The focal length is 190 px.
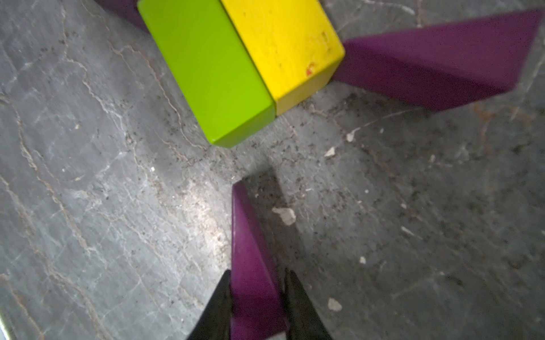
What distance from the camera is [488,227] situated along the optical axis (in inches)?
3.66

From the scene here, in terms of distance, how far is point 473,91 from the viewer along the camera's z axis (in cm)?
7.1

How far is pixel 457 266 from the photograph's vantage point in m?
0.095

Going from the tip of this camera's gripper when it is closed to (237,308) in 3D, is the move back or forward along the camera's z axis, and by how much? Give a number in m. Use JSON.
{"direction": "back", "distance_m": 0.022}

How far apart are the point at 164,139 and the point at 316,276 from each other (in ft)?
0.355

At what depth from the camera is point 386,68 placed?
74mm

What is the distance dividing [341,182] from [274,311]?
0.063m

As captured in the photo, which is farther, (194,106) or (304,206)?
(304,206)

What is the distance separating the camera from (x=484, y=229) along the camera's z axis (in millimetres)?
93

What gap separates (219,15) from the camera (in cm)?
7.2

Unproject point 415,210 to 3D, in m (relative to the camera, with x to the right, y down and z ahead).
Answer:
(0.077, 0.019, 0.096)

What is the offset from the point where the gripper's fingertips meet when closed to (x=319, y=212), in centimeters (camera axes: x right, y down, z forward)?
(2.9, -3.0, 0.5)

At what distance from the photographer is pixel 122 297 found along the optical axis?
114 millimetres

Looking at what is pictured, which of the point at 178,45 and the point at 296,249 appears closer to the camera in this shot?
the point at 178,45

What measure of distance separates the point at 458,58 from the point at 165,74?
12.8cm

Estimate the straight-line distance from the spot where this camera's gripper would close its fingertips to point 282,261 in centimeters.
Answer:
1.4

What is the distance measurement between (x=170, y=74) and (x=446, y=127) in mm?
144

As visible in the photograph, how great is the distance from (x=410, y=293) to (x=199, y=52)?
0.145 m

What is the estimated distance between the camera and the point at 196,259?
108 mm

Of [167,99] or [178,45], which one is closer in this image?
[178,45]

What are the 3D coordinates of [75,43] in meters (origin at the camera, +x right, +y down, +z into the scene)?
(-0.107, -0.068, 0.110)

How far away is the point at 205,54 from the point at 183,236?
0.286ft

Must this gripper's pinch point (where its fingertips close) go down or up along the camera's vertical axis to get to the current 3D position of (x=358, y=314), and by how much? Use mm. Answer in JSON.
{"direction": "down", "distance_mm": 21}

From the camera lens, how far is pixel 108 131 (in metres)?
0.110

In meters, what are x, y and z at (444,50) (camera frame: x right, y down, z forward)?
(0.063, -0.039, 0.066)
